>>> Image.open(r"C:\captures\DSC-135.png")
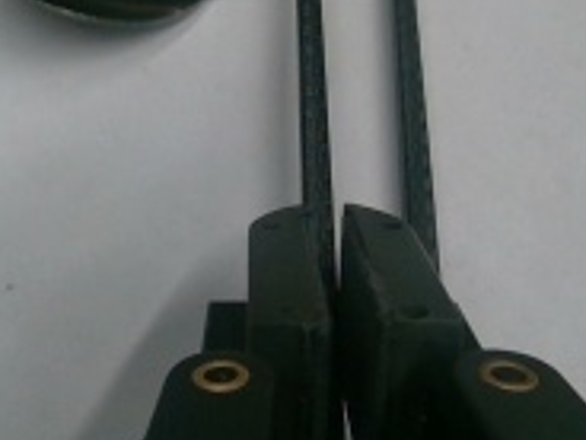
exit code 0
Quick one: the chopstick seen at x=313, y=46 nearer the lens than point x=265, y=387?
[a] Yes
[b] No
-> b
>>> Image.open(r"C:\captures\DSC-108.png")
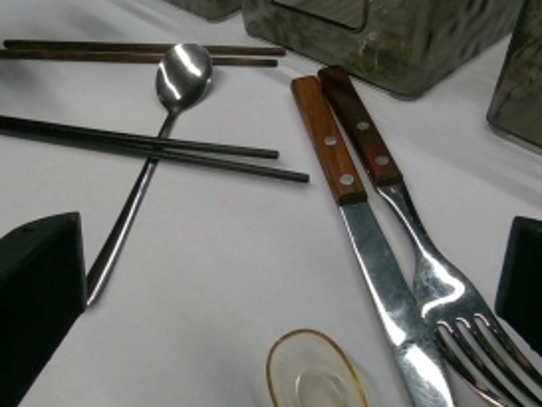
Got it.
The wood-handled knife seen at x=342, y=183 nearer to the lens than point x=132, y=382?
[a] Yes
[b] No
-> b
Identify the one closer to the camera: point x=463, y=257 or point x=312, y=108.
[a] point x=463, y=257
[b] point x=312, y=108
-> a
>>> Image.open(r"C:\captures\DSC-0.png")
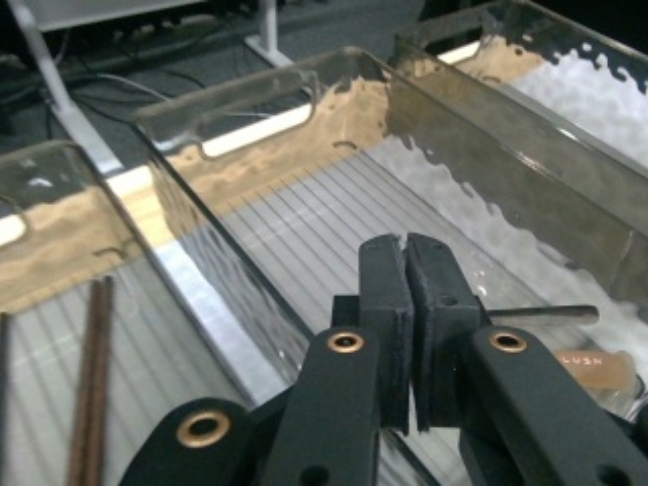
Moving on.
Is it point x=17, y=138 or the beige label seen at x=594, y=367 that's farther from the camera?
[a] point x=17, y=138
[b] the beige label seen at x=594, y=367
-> a
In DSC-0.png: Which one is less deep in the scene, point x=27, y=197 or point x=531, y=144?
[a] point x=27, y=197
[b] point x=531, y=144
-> a
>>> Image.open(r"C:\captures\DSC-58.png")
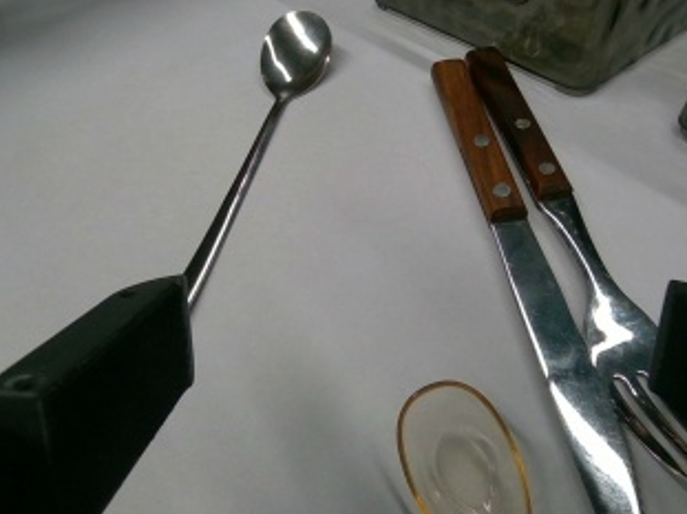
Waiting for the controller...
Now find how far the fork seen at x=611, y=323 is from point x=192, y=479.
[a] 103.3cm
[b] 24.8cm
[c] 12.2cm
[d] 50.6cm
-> c
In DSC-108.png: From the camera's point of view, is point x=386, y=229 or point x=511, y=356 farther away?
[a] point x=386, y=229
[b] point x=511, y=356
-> a
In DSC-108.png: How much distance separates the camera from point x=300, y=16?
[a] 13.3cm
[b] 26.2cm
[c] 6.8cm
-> b
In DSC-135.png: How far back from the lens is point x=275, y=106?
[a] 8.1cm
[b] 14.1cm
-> b
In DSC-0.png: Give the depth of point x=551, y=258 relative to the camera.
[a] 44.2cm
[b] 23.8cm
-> b
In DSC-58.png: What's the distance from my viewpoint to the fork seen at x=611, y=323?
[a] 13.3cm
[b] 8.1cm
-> a
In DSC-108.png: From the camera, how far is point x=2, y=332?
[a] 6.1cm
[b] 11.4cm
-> a
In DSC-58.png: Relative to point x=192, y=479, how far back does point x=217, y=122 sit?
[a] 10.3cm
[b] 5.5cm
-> a
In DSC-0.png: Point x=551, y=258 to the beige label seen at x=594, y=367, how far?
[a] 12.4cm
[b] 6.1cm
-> b
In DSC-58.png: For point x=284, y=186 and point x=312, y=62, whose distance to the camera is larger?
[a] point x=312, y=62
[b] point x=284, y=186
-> a
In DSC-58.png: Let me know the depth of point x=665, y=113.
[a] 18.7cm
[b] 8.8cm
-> a
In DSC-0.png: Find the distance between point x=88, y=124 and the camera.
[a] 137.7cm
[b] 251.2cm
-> a
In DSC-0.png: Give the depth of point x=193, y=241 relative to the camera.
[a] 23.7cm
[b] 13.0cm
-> a
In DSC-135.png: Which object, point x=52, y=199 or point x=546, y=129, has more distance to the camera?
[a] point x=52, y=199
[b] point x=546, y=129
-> b
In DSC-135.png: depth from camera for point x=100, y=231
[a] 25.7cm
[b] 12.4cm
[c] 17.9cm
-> b
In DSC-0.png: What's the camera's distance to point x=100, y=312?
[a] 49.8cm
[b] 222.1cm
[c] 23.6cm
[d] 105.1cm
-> c
